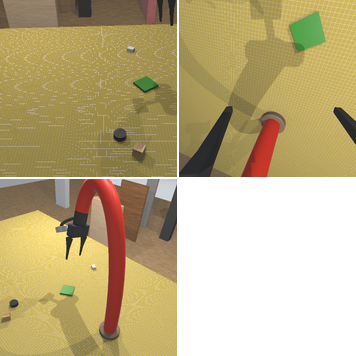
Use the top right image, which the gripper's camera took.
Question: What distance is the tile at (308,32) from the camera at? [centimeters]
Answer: It's about 28.7 cm away.

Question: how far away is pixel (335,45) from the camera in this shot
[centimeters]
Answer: Around 29.1 cm.

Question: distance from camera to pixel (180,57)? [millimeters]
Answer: Its depth is about 457 mm.

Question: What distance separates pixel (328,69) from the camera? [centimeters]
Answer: About 31.9 cm.

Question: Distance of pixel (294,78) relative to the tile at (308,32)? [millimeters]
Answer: It comes to 124 mm.

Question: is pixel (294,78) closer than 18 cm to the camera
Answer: No.

